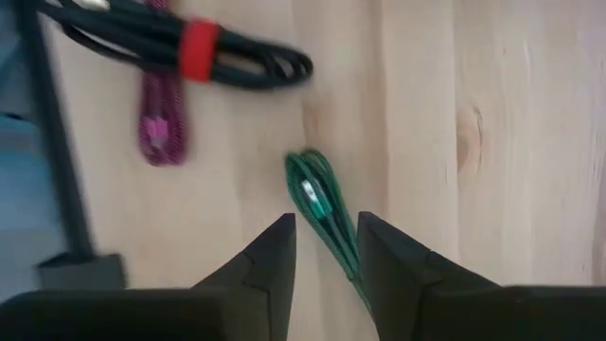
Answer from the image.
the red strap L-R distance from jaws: 2.4 in left.
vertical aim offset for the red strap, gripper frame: 2.7 in up.
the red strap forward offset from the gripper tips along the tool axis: 2.9 in.
